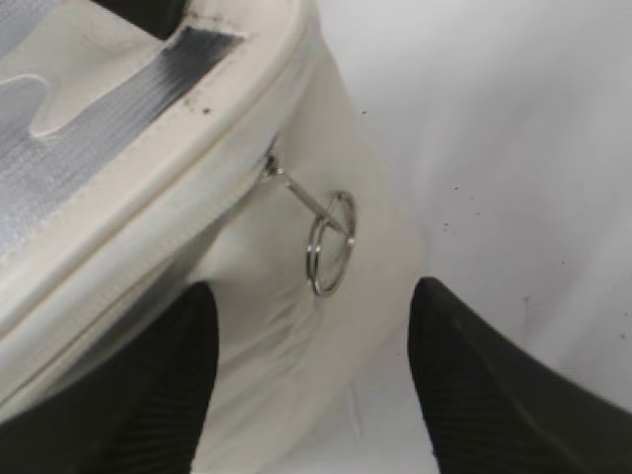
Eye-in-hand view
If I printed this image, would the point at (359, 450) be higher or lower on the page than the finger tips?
lower
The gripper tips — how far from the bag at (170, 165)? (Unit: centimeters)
5.1 cm
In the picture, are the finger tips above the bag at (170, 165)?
no
